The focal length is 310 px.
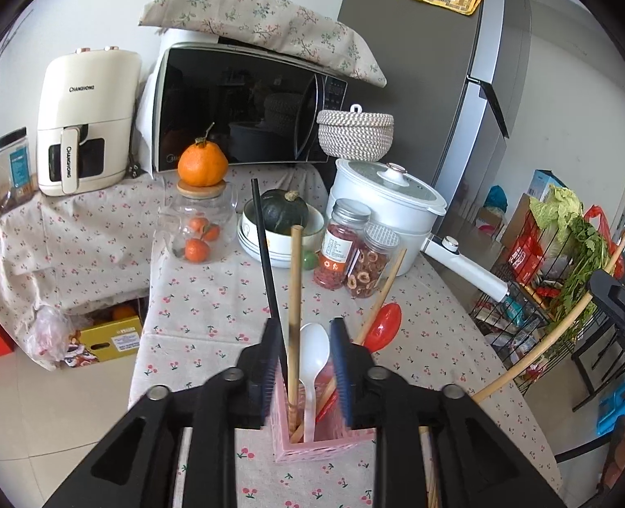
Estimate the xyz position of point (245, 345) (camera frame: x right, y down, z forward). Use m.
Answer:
(-0.086, 0.118, 0.301)

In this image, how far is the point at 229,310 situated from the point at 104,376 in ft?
1.540

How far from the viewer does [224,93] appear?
1.274ft

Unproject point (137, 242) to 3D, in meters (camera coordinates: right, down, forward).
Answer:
(-0.381, -0.029, 0.453)

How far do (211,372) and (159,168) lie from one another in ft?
1.194

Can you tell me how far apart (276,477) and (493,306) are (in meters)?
0.640

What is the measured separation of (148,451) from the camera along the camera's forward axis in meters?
0.035

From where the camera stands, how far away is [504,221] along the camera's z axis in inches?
81.73

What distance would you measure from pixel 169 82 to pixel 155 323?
0.388 m

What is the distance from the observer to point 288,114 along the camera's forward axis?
517 millimetres

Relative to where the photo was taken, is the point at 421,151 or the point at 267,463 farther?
the point at 421,151

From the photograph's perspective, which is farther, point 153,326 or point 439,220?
point 439,220

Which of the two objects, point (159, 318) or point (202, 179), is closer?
point (159, 318)

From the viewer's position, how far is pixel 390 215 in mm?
400

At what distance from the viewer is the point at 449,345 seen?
37.9 cm

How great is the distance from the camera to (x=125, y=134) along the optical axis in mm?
366

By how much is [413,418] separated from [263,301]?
338mm

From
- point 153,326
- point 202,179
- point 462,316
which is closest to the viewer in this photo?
point 153,326

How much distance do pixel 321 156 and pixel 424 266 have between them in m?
0.390

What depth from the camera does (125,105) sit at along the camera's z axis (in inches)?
12.97

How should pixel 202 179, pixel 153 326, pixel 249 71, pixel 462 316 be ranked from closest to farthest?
pixel 153 326, pixel 202 179, pixel 249 71, pixel 462 316

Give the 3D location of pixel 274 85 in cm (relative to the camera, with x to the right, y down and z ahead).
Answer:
(-7.7, -35.9, 44.3)

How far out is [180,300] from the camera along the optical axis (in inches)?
12.86
